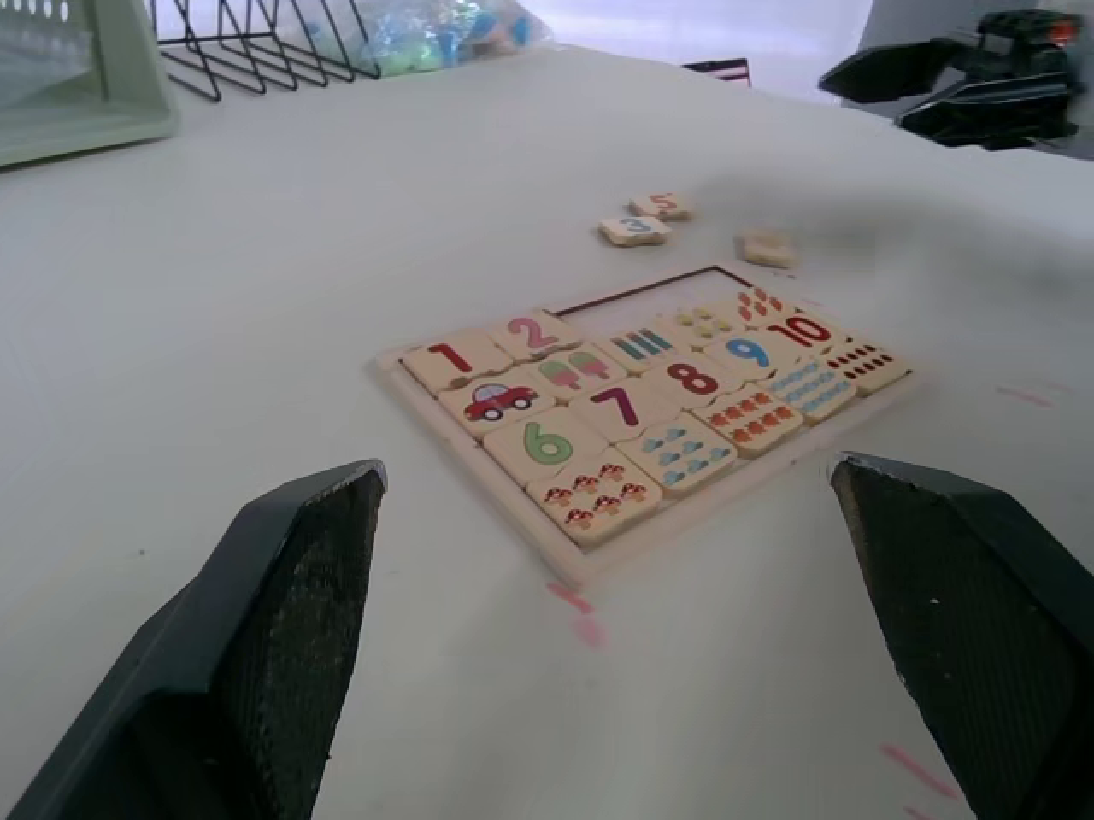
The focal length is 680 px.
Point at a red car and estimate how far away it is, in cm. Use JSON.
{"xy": [496, 400], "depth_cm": 23.9}
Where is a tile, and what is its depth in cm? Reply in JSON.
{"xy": [681, 451], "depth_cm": 22.7}
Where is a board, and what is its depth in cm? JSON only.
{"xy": [609, 443], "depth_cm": 22.7}
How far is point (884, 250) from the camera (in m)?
0.395
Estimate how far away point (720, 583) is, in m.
0.190
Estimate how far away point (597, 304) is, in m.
0.311
